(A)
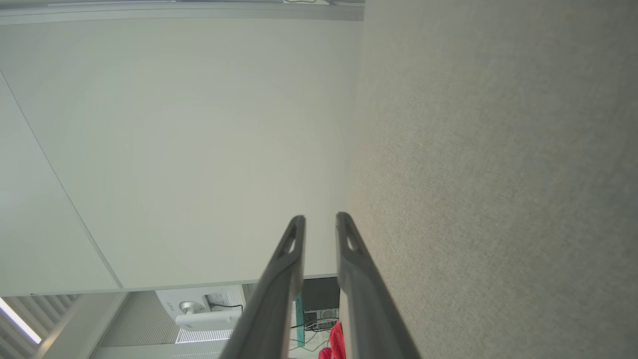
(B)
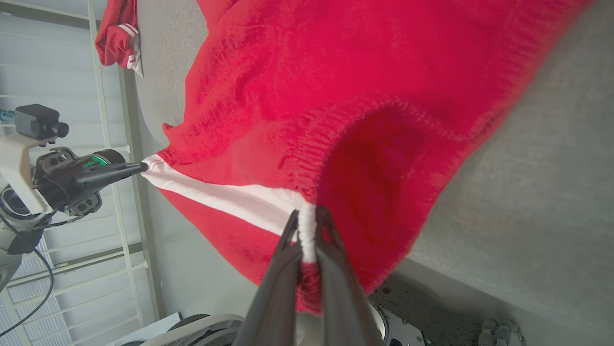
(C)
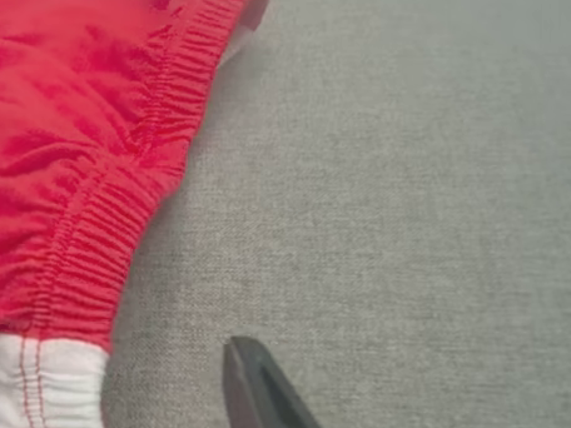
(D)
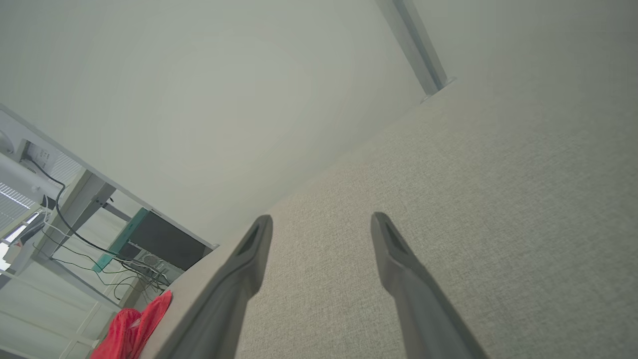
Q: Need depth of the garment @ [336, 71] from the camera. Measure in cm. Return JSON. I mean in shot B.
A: {"answer_cm": 13.4}
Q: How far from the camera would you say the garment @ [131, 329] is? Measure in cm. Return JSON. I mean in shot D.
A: {"answer_cm": 47.9}
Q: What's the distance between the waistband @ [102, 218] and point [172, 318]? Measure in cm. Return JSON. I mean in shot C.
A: {"answer_cm": 3.2}
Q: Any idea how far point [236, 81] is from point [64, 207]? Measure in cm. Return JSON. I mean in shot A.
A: {"answer_cm": 72.0}
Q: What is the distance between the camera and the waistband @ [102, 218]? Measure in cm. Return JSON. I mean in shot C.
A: {"answer_cm": 12.9}
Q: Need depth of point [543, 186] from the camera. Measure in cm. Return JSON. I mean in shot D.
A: {"answer_cm": 18.4}
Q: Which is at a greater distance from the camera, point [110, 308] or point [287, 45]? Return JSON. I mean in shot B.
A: {"answer": "point [110, 308]"}
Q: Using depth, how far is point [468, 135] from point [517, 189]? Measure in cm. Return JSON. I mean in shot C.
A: {"answer_cm": 2.4}
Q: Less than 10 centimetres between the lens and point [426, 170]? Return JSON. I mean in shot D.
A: {"answer": false}
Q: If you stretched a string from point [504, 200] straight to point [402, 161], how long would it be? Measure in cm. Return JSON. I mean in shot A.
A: {"answer_cm": 11.8}
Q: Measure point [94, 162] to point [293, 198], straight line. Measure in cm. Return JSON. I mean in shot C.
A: {"answer_cm": 5.9}
